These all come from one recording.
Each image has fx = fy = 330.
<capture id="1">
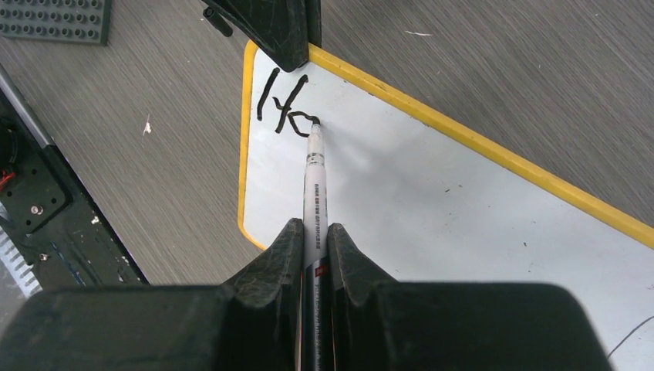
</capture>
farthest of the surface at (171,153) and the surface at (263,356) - The surface at (171,153)
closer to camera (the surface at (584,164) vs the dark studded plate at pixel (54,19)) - The surface at (584,164)
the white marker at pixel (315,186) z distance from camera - 5.6 in
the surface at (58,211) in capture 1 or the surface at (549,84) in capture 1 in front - The surface at (549,84) in capture 1
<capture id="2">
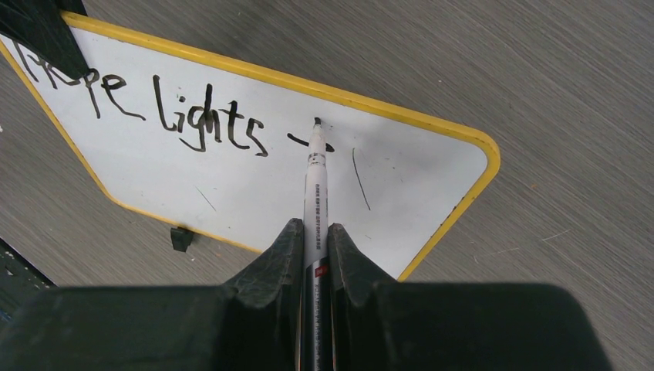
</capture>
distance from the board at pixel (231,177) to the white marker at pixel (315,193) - 5.5 in
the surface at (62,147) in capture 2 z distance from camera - 14.6 in
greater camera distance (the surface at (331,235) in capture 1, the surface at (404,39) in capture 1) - The surface at (404,39) in capture 1
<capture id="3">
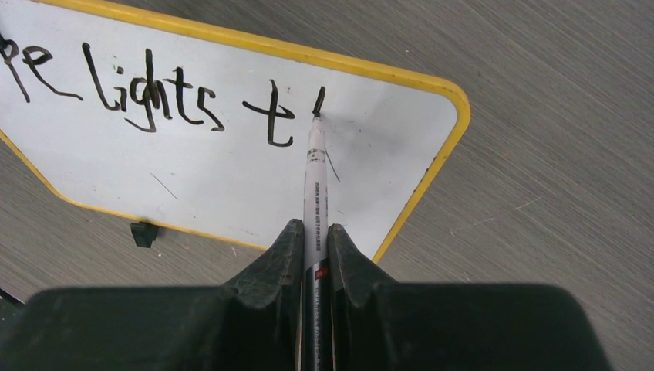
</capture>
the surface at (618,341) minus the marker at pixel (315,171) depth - 8.2 in
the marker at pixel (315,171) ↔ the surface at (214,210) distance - 6.6 in
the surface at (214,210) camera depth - 11.1 in
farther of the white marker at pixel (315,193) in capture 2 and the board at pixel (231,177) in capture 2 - The board
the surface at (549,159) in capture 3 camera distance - 13.1 in
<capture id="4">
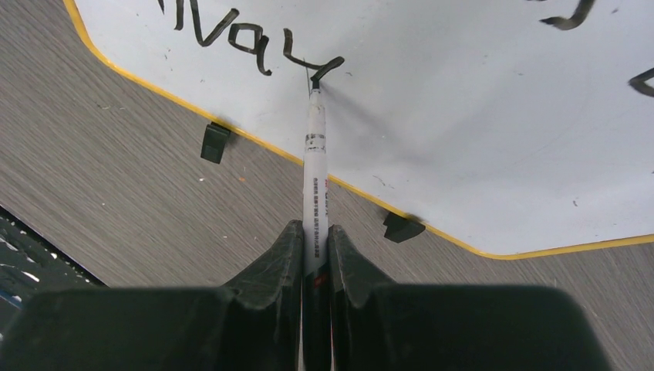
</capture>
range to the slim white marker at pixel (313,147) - 5.4 in
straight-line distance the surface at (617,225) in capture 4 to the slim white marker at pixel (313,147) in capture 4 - 5.8 in
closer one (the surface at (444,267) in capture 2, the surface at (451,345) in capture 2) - The surface at (451,345) in capture 2
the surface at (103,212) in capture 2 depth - 14.6 in
